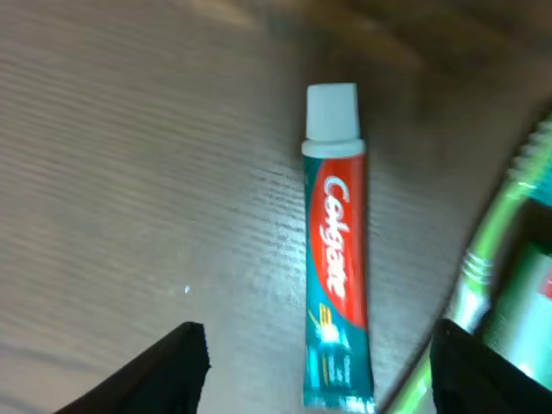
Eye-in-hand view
more distant of the point at (493, 378) / the point at (408, 386) = point at (408, 386)
front-most of the point at (353, 194), the point at (297, 185) = point at (353, 194)
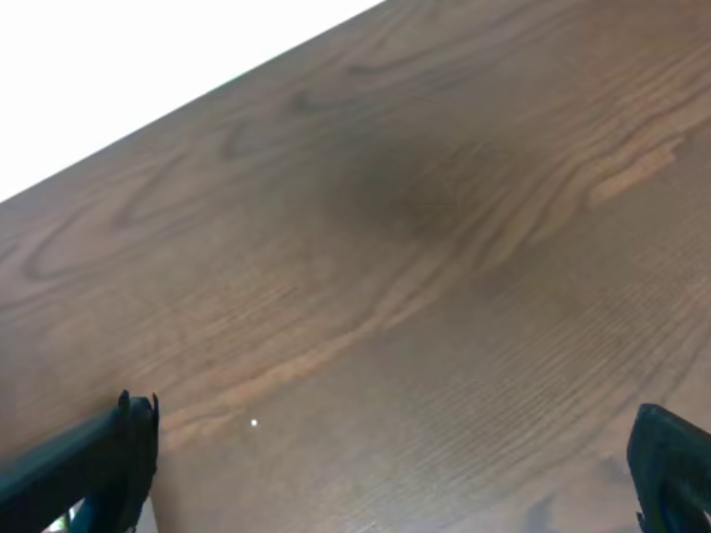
more distant of the point at (249, 375) / the point at (483, 71) = point at (483, 71)
front-most of the point at (344, 279), the point at (295, 510) = point at (295, 510)
